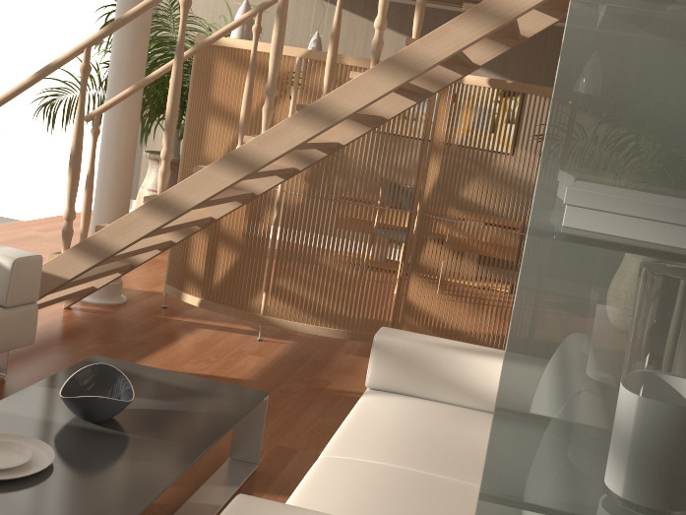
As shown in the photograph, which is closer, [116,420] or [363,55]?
[116,420]

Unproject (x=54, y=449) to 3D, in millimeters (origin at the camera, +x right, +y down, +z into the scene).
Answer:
(-813, 542, 2544)

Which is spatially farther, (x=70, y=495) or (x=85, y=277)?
(x=85, y=277)

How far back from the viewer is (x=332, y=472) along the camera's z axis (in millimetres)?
2429

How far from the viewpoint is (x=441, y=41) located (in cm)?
346

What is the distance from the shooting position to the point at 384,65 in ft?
11.6

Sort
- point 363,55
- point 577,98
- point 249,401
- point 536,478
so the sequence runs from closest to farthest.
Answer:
point 577,98
point 536,478
point 249,401
point 363,55

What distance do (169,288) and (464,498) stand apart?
3.30m

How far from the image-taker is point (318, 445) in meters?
3.61

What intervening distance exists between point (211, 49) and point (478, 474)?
10.8 ft

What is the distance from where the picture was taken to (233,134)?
16.2 ft

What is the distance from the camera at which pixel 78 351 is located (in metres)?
4.37

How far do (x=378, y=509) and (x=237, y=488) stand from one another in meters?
1.01

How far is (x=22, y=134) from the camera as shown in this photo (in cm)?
723

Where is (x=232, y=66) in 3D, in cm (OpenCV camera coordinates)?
(-61, -107, 491)

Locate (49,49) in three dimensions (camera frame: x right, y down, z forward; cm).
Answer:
(-242, -172, 737)

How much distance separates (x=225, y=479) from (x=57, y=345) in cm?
163

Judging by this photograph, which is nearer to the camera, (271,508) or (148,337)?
(271,508)

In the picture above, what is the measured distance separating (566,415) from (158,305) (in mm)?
4649

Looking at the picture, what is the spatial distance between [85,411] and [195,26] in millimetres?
6361

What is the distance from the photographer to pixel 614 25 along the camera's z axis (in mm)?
916

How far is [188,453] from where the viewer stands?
2.64 metres

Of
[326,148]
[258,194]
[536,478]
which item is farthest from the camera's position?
[258,194]
